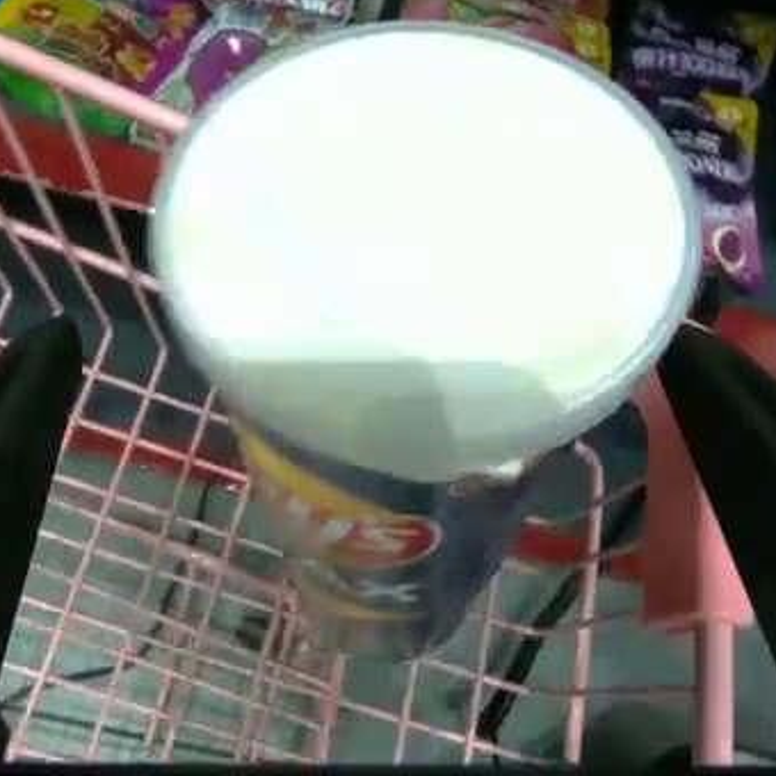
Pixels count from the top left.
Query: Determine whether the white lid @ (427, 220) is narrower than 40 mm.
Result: No.
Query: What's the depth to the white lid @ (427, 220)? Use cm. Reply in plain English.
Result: Seen from the camera, the white lid @ (427, 220) lies at a depth of 9.4 cm.
